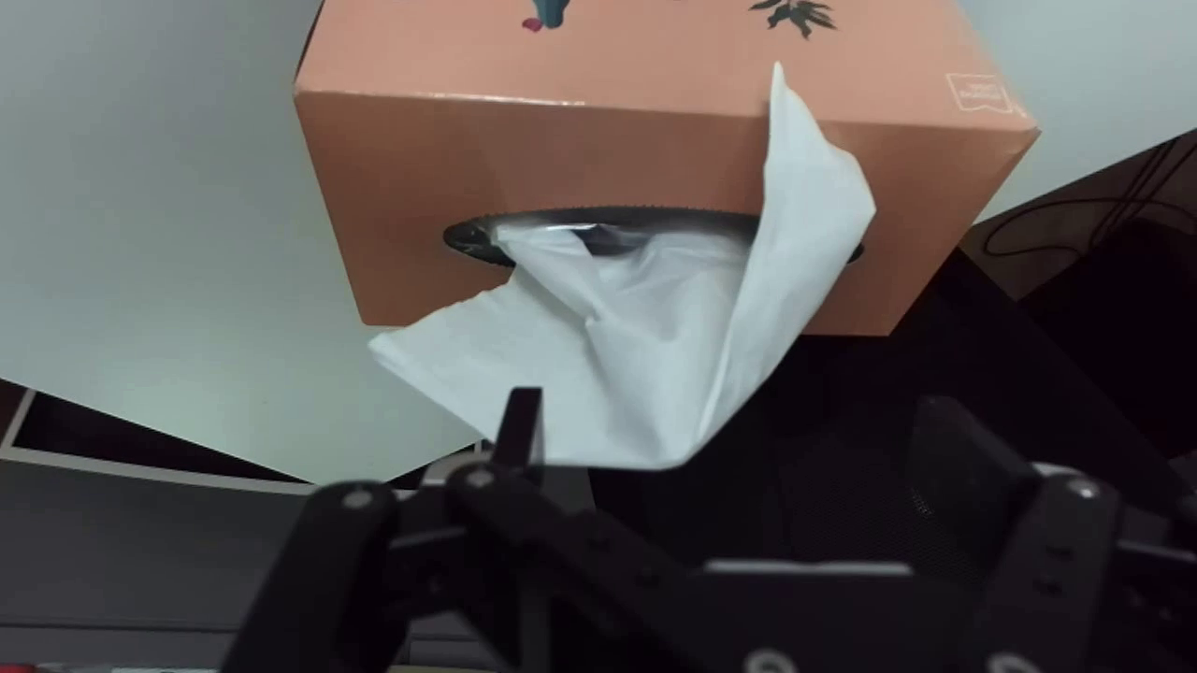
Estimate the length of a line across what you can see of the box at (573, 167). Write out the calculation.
True span ≈ 23.3 cm
Edges: (315, 167), (1013, 167)
Span in pixels = 1013 − 315 = 698 px
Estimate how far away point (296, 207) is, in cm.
39.3
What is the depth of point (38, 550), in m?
0.984
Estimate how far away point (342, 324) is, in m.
0.485
